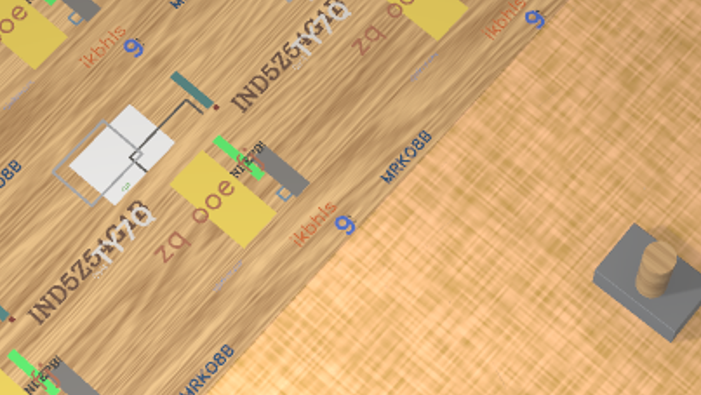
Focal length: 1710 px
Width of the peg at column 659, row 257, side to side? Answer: 21 millimeters
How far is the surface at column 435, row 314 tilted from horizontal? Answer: 0°
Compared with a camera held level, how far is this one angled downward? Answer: 71°
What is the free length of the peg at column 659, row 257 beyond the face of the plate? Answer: 59 millimeters
